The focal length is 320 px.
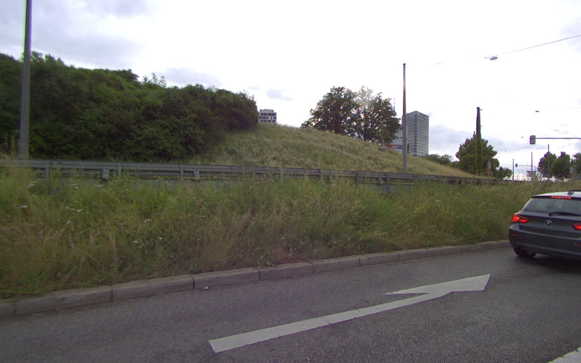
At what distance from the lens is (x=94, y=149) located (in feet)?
65.1

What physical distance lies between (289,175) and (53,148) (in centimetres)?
1760

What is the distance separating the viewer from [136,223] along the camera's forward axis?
543 cm

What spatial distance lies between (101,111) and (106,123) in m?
1.44

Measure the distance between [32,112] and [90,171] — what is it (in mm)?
16500

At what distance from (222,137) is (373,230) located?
24622 millimetres

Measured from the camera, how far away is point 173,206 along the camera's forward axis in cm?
606

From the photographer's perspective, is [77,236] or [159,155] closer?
[77,236]

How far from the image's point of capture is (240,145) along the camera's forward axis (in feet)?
91.0

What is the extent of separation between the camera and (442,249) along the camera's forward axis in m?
7.06

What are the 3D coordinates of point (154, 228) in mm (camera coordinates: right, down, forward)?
(-2332, 769, 5460)

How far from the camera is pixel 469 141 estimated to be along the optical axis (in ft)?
236

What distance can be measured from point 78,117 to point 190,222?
62.9 ft

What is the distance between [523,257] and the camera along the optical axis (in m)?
6.28

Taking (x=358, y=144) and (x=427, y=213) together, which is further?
(x=358, y=144)

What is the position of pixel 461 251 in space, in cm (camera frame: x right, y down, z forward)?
(377, 149, 704)

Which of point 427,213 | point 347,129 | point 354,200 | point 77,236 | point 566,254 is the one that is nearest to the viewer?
point 77,236

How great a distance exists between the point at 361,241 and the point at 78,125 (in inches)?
780

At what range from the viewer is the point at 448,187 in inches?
413

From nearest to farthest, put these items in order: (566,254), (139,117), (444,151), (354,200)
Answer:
(566,254) < (354,200) < (139,117) < (444,151)

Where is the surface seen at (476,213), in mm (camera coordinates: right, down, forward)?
(5030, 834, 8621)

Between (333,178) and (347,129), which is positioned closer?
(333,178)

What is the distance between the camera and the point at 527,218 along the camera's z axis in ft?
20.3
